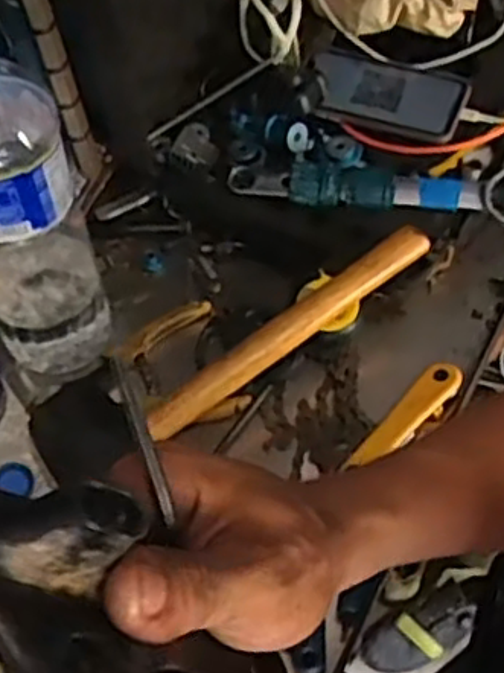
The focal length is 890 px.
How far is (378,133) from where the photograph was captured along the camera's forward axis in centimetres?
78.0

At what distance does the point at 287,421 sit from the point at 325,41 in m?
0.373

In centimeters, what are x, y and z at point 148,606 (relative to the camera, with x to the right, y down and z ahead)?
(-2.7, 7.2, 23.4)

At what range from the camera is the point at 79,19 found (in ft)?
2.224

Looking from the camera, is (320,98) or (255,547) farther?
(320,98)

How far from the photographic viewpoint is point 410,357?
74.1cm

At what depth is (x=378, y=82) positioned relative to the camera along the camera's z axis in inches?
31.78

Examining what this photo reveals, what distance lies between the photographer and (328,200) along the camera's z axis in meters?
0.744

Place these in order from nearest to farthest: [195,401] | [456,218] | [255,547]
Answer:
1. [255,547]
2. [195,401]
3. [456,218]

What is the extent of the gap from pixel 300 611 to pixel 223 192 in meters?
0.529

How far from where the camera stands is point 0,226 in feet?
1.867

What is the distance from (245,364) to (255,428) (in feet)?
0.231

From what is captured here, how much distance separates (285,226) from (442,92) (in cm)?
19.0

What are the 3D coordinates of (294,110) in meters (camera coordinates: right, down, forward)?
(0.037, -0.195, 0.775)

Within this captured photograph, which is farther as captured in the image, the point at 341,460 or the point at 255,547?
the point at 341,460

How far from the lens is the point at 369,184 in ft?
2.445

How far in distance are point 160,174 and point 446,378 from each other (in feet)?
1.019

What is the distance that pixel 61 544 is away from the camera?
21.9 cm

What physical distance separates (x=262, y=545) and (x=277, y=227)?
50.9cm

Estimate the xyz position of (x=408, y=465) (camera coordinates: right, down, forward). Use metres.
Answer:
(0.066, 0.054, 0.368)

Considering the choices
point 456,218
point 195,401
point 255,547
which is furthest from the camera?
point 456,218

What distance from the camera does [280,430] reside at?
0.707 meters

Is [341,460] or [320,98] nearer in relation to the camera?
[341,460]
